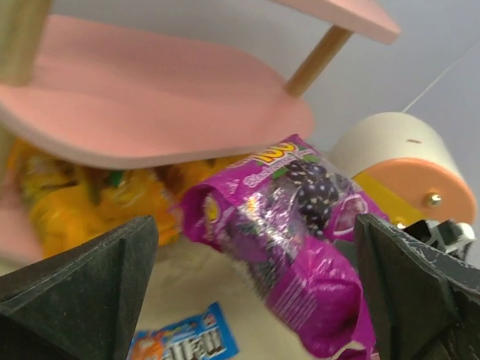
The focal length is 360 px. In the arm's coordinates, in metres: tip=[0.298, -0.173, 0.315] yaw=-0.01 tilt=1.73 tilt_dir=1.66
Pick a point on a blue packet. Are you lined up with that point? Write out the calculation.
Blue packet: at (194, 339)
Where the gripper would land if lowered straight down: (154, 334)
Offset right in the image ~ 0.089 m
Offset up in the image ~ 0.093 m
Image right, in the arm's axes = (cos(yaw), sin(yaw)) = (cos(-0.01), sin(-0.01)) = (1.000, -0.010)
Image up, in the arm's axes = (-sin(yaw), cos(yaw)) = (0.010, 1.000)
Move = offset right * image right + offset up * image up = 0.089 * (1.000, -0.010) + 0.093 * (0.010, 1.000) = (0.090, 0.092) m
Target = tip + move = (0.298, -0.173) + (0.090, 0.092) = (0.388, -0.081) m
Distance to move = sqrt(0.090**2 + 0.092**2) = 0.129 m
Lined up (within 0.02 m)? 0.129 >= 0.02, so no
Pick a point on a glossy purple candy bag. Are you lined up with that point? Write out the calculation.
Glossy purple candy bag: at (278, 204)
Where the gripper would land if lowered straight down: (154, 334)
Offset right in the image ~ 0.043 m
Offset up in the image ~ 0.076 m
Image right, in the arm's axes = (cos(yaw), sin(yaw)) = (cos(-0.01), sin(-0.01)) = (1.000, -0.010)
Image up, in the arm's axes = (-sin(yaw), cos(yaw)) = (0.010, 1.000)
Move = offset right * image right + offset up * image up = 0.043 * (1.000, -0.010) + 0.076 * (0.010, 1.000) = (0.044, 0.076) m
Target = tip + move = (0.298, -0.173) + (0.044, 0.076) = (0.342, -0.097) m
Distance to move = sqrt(0.044**2 + 0.076**2) = 0.088 m
Lined up (within 0.02 m)? 0.088 >= 0.02, so no
